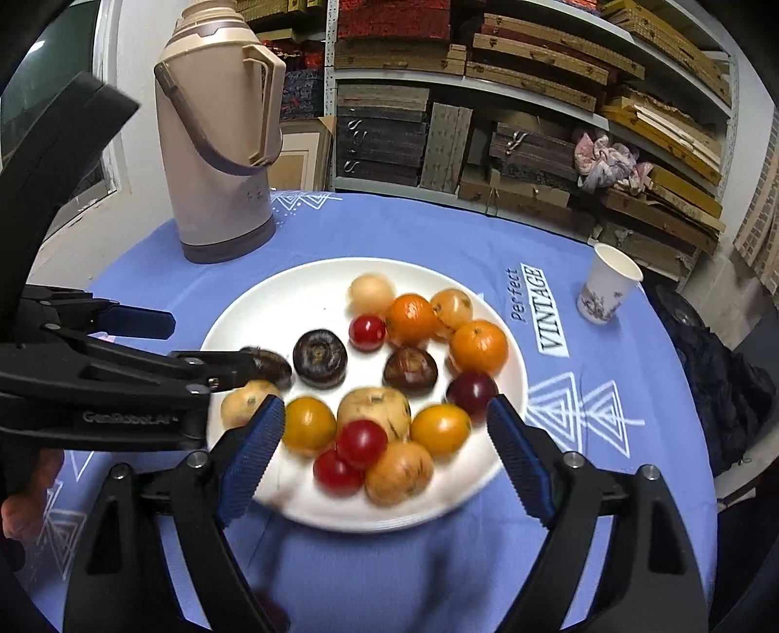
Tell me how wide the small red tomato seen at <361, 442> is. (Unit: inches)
Approximately 1.0 inches.
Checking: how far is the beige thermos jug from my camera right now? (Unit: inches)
Approximately 12.1 inches.
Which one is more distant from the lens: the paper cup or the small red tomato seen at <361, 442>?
The paper cup.
